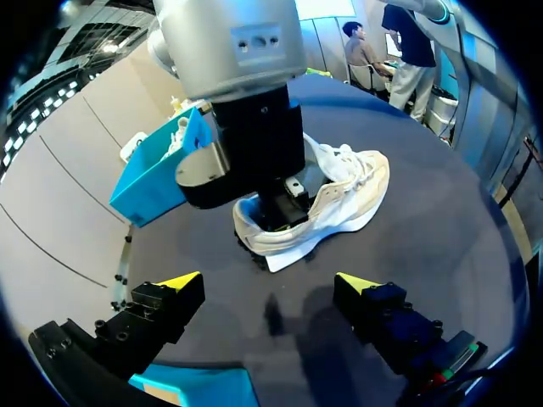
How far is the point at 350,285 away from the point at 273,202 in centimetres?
9.8

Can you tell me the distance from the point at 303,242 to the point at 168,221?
0.371 metres

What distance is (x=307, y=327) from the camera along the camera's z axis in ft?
0.687

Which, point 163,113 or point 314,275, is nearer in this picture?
point 314,275

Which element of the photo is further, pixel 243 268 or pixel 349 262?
pixel 243 268

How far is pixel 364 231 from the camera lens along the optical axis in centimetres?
26.4

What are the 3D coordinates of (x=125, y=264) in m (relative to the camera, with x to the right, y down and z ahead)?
(-1.707, 0.670, 1.545)

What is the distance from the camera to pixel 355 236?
265 mm

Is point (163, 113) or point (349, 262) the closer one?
point (349, 262)

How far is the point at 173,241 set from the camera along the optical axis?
0.384 metres

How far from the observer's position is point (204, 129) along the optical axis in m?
0.564

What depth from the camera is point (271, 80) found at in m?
0.086

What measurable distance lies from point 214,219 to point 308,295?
25.2 cm

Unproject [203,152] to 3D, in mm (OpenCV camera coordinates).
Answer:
(-64, -53, 158)

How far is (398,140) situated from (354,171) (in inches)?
10.50

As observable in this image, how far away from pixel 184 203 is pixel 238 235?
0.296 metres

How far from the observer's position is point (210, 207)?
5.65 inches

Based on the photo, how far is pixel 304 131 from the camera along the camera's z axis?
18.45 inches

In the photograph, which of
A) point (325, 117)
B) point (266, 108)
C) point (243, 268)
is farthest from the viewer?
point (325, 117)

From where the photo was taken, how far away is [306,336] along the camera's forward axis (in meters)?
0.202

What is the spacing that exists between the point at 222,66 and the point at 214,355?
1.169 feet

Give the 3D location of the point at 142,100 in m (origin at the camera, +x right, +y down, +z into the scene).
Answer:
(-1.726, -1.460, 1.653)

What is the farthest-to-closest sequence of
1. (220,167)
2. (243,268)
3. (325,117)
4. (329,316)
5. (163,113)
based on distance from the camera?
(163,113) → (325,117) → (243,268) → (329,316) → (220,167)
